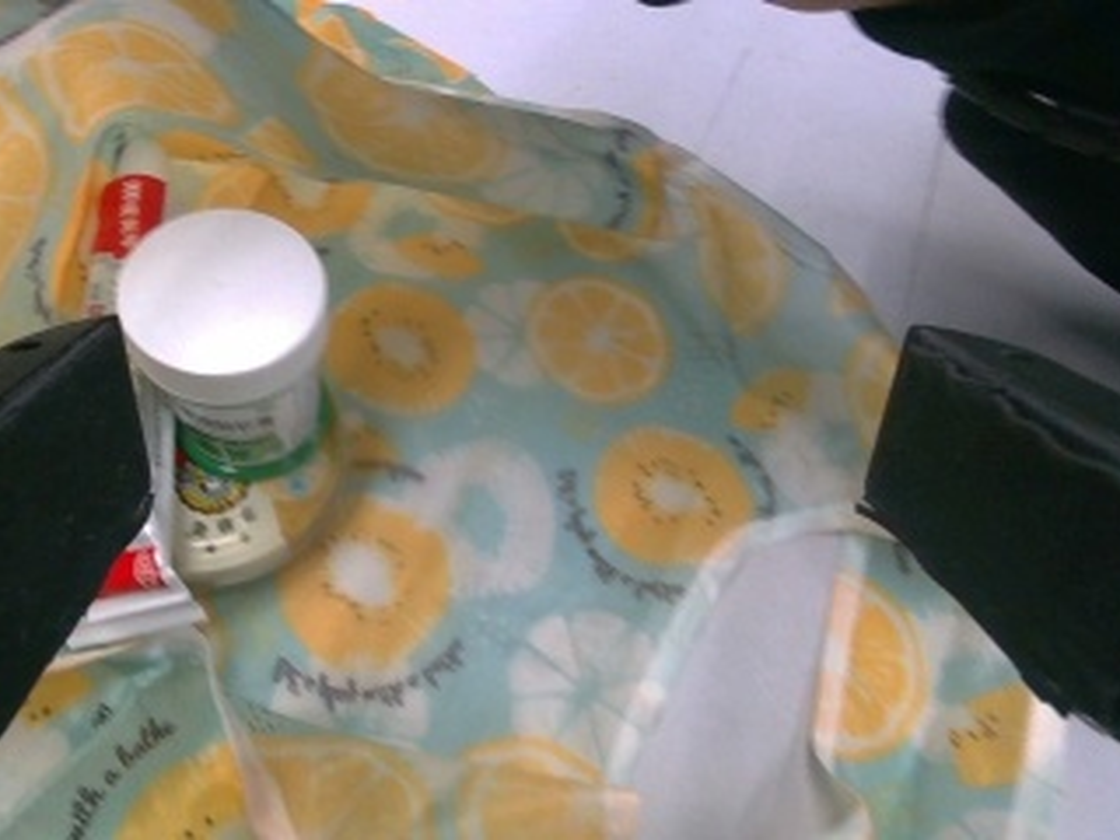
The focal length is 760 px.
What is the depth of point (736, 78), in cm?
33.0
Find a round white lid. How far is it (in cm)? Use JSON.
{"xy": [222, 306], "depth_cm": 15.1}
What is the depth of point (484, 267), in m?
0.260
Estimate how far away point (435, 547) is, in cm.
21.0
